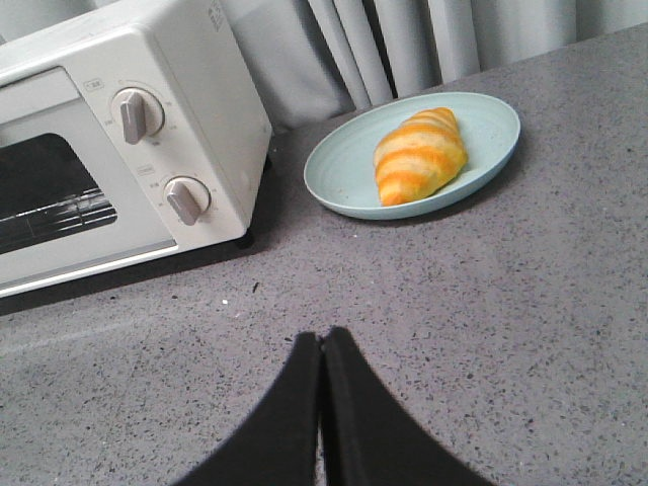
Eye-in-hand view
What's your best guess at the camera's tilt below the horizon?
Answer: 36°
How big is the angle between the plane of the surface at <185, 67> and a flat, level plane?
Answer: 90°
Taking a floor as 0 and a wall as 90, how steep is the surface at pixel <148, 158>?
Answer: 89°
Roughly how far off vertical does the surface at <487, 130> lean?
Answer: 70°
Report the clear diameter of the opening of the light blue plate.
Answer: 19.5 centimeters
